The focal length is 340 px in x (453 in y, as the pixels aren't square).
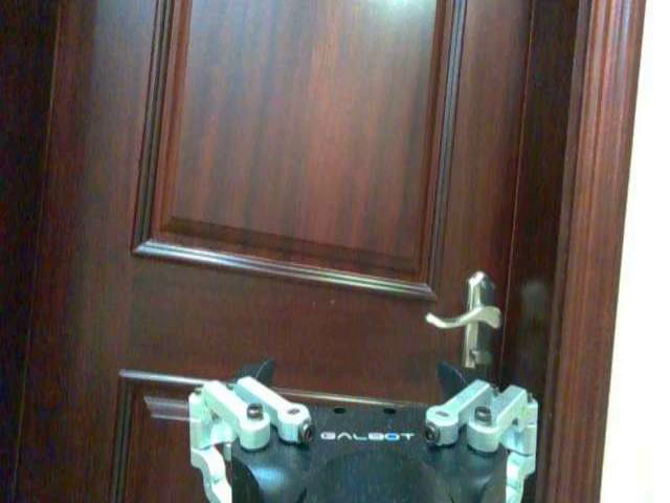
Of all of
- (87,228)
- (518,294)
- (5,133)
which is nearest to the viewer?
(5,133)

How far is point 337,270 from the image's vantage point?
1.661 feet

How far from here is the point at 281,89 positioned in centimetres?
49.8

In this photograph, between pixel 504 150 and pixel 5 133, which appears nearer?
pixel 5 133

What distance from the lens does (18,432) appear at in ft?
1.469

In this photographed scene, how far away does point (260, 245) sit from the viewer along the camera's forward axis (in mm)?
492

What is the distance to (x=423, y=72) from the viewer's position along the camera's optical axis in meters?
0.526

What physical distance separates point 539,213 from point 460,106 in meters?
0.169

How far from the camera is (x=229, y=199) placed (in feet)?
1.599

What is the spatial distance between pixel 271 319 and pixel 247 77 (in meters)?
0.265

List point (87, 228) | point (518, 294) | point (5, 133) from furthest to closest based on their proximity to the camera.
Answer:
point (518, 294), point (87, 228), point (5, 133)

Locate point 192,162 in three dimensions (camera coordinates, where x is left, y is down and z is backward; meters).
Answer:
(0.210, -0.098, -0.481)

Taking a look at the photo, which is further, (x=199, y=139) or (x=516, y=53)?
(x=516, y=53)

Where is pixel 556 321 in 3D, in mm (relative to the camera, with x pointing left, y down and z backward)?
(-286, 66, -447)

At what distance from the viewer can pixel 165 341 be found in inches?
18.65

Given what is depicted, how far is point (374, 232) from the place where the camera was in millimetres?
515

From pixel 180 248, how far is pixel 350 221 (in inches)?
9.59

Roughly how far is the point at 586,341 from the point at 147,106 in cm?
63.3

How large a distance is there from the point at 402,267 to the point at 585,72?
1.017 ft

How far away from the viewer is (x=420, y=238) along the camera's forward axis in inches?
20.64

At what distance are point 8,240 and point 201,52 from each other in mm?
295

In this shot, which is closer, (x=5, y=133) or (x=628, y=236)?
(x=5, y=133)

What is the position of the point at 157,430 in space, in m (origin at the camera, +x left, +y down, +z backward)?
(0.255, 0.184, -0.472)
